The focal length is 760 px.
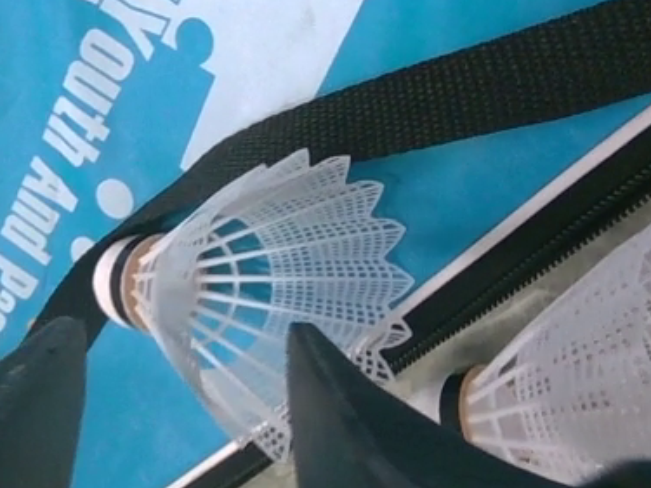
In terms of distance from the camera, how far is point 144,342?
22.2cm

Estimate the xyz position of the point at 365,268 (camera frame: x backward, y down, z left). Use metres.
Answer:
(-0.181, 0.006, -0.009)

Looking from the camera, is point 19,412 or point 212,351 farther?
point 212,351

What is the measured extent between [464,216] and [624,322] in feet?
0.126

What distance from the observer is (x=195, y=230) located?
0.561ft

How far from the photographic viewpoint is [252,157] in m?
0.180

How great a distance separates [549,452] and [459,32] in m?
0.089

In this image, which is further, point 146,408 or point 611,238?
point 146,408

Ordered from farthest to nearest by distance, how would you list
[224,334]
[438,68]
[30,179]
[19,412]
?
[30,179]
[224,334]
[438,68]
[19,412]

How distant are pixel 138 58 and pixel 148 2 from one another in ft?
0.048

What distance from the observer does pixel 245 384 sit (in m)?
0.188

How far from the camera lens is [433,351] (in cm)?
19.9

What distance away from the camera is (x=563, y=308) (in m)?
0.161

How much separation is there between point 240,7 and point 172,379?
10.9 cm

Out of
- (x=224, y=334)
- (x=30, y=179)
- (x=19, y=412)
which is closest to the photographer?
(x=19, y=412)

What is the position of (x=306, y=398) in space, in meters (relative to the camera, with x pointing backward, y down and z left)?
(-0.114, 0.023, 0.003)

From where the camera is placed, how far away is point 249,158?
7.12 inches

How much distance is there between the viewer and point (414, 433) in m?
0.090

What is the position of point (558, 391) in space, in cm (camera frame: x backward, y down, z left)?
(-16.3, 3.0, -4.7)

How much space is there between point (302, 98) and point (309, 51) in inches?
0.44

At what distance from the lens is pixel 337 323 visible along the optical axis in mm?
186

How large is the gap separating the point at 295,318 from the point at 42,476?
0.087 meters

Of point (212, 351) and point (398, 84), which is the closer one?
point (398, 84)
